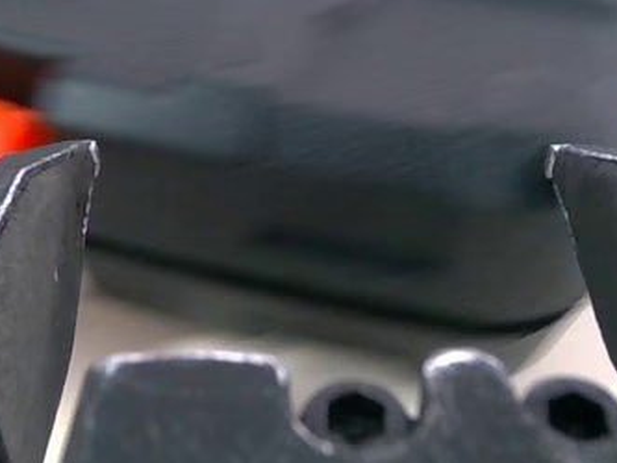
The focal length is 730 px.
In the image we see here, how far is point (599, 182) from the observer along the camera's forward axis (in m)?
0.09

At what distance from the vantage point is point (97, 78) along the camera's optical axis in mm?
124

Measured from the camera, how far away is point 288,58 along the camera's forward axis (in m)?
0.12

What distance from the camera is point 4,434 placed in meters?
0.07

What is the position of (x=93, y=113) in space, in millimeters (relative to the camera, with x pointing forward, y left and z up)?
(122, 36, 20)

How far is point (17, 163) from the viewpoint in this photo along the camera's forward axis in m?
0.08

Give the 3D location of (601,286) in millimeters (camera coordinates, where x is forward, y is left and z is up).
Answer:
(95, -36, -7)

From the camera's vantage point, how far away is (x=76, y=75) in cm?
12.4

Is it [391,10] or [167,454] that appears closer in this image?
[167,454]

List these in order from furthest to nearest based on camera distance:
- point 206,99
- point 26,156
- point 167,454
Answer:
point 206,99
point 26,156
point 167,454

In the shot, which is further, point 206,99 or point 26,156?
point 206,99

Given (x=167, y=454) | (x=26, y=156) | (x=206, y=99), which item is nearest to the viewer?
(x=167, y=454)

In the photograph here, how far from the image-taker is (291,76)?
0.396ft

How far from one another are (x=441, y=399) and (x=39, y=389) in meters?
0.04

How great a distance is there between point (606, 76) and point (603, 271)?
5.0 cm

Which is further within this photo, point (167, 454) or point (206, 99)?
point (206, 99)

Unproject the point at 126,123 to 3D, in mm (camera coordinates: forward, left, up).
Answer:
(121, 30, 18)

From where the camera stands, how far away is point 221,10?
134mm

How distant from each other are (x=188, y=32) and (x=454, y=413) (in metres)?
0.10

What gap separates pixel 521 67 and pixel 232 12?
0.173 feet

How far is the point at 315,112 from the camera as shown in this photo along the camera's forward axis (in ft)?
0.38
